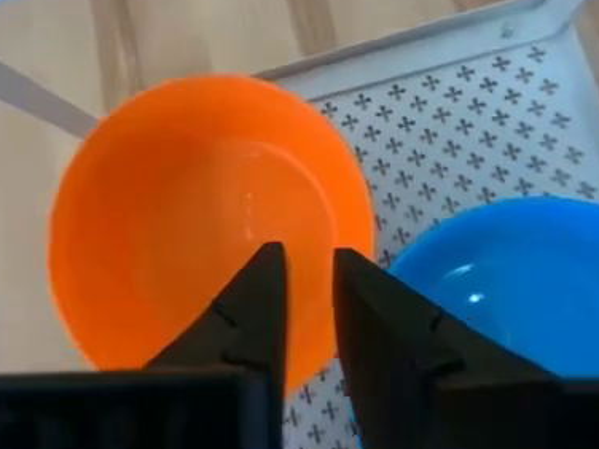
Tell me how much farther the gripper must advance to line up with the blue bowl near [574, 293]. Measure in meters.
0.078 m.

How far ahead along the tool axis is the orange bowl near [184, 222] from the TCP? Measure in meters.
0.117 m.

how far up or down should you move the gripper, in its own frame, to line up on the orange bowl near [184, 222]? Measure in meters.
Down: 0.044 m.

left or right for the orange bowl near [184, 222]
Left.

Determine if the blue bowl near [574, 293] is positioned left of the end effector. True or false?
False.

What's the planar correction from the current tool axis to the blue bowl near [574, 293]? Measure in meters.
Right: 0.110 m, down: 0.056 m.

